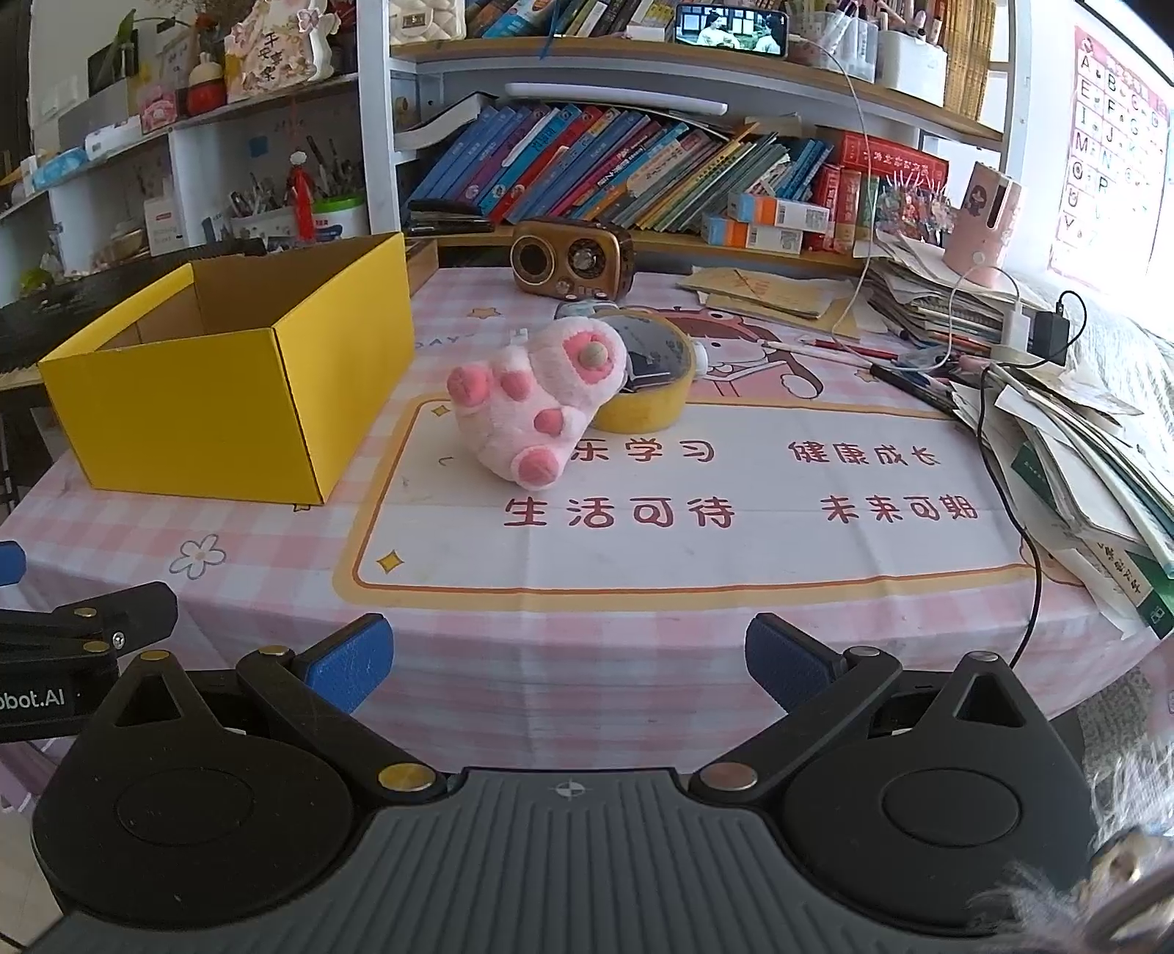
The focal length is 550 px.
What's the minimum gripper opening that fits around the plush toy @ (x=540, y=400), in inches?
3in

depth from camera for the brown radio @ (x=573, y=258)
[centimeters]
About 55cm from the camera.

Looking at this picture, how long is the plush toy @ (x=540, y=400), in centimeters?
It's about 10cm long.

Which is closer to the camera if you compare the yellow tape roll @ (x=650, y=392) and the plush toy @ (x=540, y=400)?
It looks like the plush toy is nearer.

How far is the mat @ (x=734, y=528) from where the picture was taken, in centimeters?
Roughly 31cm.

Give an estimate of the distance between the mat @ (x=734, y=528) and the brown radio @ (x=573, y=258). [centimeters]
37cm

